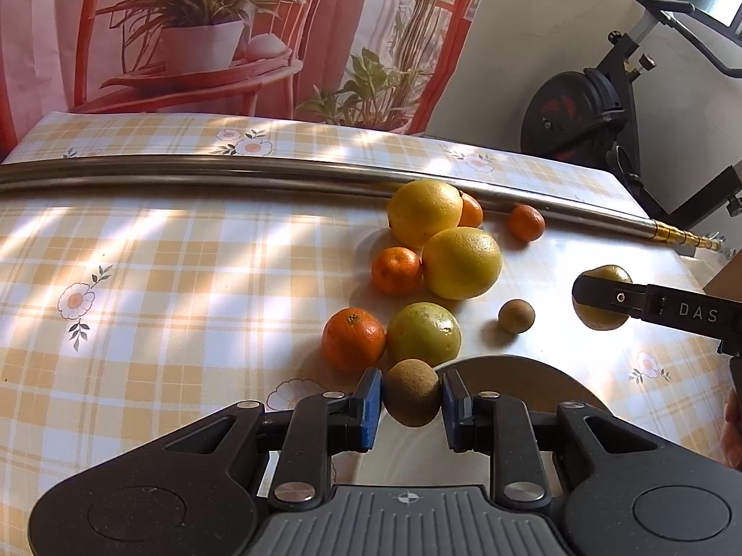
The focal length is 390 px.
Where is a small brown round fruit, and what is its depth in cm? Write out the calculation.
Location: (411, 394)
Opposite edges: (411, 359), (411, 426)
Apparent span = 426 - 359 = 67 px
Physical span ≈ 2.5 cm
Depth = focal length · physical span / apparent span = 390 · 2.5 / 67 = 14.6 cm
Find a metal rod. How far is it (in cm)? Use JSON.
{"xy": [131, 169], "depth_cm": 25.7}
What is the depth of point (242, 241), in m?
0.27
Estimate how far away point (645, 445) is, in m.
0.07
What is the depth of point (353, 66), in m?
0.73
